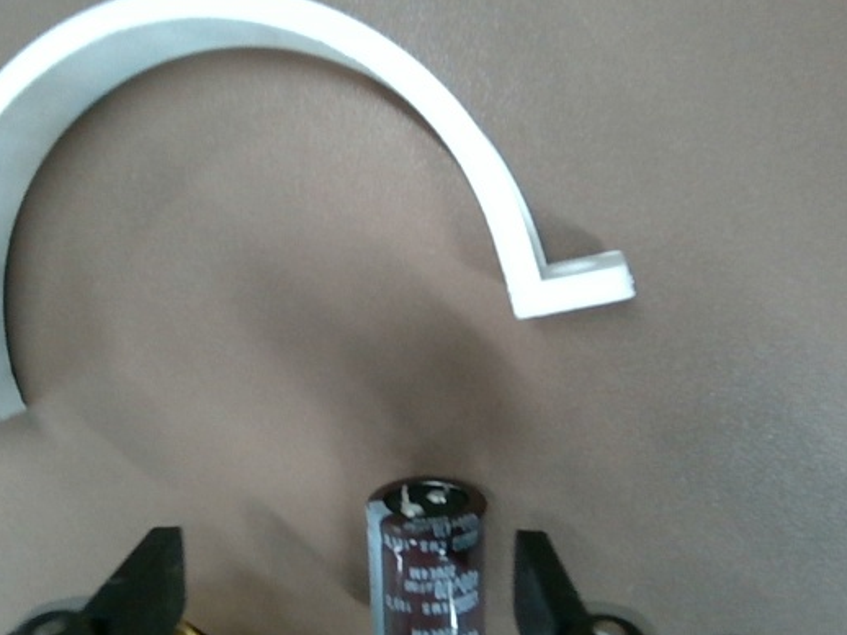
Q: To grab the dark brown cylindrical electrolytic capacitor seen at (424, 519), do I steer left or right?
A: Right
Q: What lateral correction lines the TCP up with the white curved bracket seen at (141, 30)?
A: 4.7 cm left
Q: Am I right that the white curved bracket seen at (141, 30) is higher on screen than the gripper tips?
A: Yes
